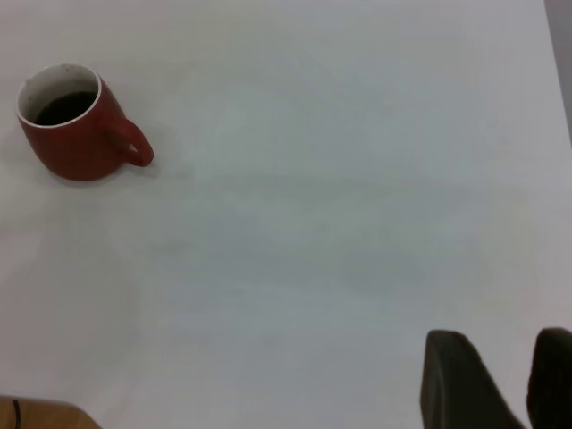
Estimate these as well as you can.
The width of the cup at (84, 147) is 9.6 cm.
